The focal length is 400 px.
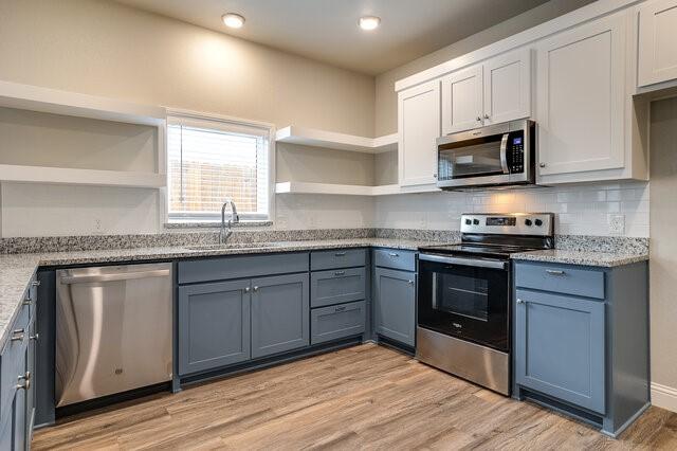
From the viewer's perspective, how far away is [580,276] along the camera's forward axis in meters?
2.24

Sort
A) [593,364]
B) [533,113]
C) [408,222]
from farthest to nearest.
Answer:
[408,222], [533,113], [593,364]

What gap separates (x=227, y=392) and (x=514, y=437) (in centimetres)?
175

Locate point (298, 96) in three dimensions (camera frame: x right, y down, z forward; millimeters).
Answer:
(-389, -1262, 3965)

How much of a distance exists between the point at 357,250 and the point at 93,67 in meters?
2.45

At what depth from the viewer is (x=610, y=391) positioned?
214 centimetres

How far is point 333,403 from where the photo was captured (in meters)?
2.51

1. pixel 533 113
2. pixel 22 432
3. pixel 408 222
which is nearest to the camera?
pixel 22 432

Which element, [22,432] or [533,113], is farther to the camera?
[533,113]

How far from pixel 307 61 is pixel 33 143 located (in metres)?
2.44

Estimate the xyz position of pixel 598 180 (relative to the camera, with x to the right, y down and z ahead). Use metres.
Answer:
(1.55, -0.27, 2.41)

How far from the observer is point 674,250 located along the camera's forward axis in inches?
92.7

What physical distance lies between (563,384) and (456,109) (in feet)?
6.74

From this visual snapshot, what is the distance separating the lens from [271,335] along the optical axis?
3.07 m

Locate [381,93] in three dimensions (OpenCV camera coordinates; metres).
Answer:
(0.48, -1.47, 4.50)

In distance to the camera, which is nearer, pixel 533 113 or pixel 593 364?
pixel 593 364

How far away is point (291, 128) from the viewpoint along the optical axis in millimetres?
3539

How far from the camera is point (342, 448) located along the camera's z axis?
203cm

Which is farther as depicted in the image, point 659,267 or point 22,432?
point 659,267

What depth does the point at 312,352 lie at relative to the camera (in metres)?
3.40

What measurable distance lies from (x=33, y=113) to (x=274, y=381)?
2418 millimetres

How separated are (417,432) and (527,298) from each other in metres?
1.04

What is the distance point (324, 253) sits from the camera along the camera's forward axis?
11.1 ft
